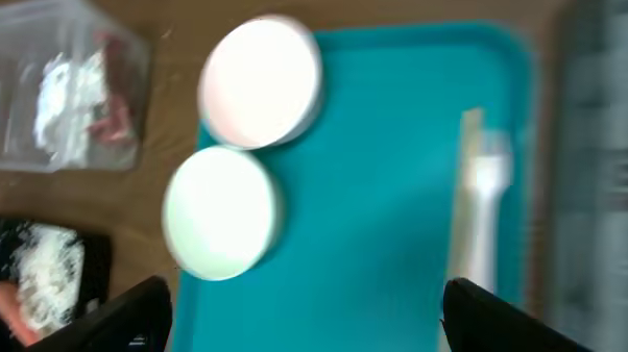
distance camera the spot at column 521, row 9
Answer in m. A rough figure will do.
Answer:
0.27
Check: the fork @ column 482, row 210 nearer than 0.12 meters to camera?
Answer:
No
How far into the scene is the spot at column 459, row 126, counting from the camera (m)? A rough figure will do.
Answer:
0.28
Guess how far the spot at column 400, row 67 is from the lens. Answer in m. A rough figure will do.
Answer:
0.30
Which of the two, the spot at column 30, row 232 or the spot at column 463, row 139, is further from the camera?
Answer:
spot at column 30, row 232
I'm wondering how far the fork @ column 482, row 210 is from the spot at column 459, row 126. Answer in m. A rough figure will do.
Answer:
0.07
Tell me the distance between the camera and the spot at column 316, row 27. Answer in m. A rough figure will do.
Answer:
0.34
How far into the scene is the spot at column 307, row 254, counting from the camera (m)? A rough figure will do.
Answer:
0.32
